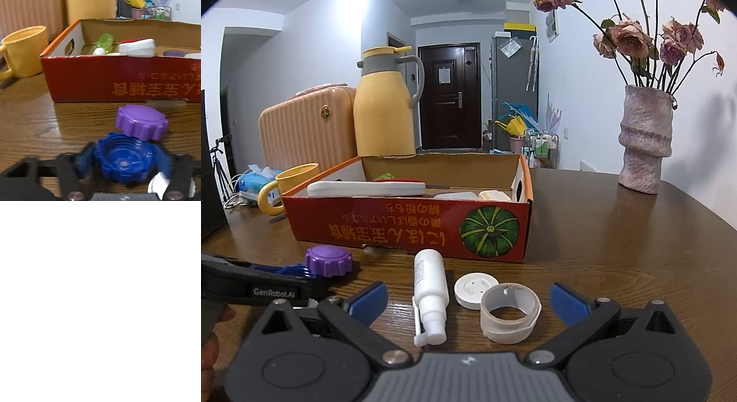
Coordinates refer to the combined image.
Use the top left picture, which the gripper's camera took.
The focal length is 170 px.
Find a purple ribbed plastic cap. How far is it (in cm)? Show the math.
Pixel: (141, 121)
Edges: (116, 115), (166, 129)
Span in the image = √((166 − 116)² + (129 − 115)²) = 52 px
Real span ≈ 5.0 cm
Depth = focal length × real span ÷ span in the image = 170 × 5.0 ÷ 52 = 16.3 cm
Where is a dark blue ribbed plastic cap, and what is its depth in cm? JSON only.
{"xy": [125, 161], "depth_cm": 14.2}
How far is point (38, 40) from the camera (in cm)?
26.0
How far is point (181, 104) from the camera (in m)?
0.228
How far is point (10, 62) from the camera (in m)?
0.255
